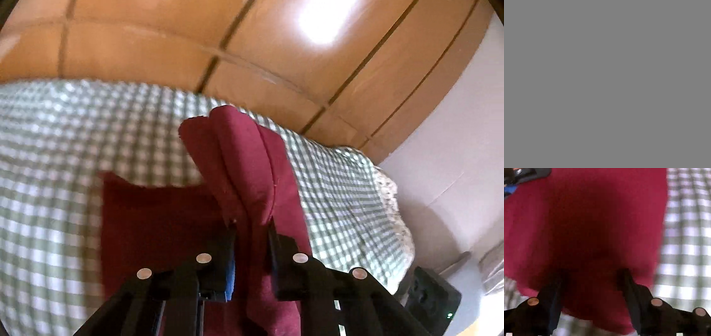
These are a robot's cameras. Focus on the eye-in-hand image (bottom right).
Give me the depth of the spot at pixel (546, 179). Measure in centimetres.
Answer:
Approximately 13.1 centimetres.
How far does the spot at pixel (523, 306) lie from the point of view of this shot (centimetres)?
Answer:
Roughly 7.2 centimetres from the viewpoint.
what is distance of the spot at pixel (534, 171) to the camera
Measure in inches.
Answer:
Maybe 5.1 inches.
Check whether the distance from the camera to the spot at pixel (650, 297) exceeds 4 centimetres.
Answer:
yep
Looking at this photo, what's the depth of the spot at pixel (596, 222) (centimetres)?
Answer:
Approximately 12.9 centimetres.
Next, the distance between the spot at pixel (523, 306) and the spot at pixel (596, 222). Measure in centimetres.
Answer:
It comes to 8.7 centimetres.
